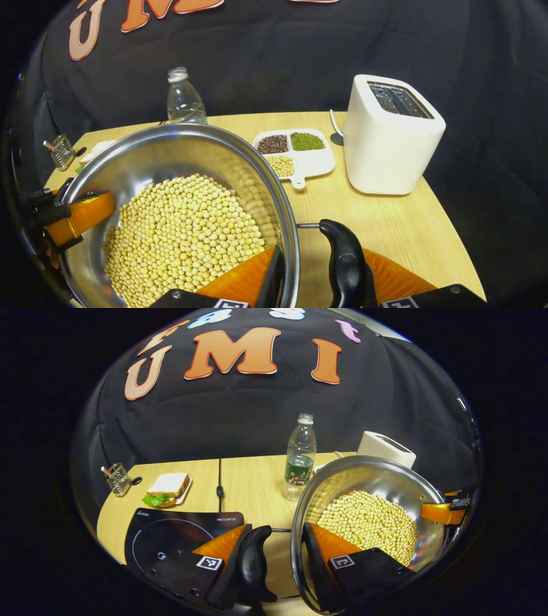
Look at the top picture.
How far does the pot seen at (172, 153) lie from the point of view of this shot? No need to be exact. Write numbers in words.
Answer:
two hundred twenty-eight millimetres
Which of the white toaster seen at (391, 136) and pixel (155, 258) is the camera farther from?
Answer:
the white toaster seen at (391, 136)
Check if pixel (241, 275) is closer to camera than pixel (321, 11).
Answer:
yes
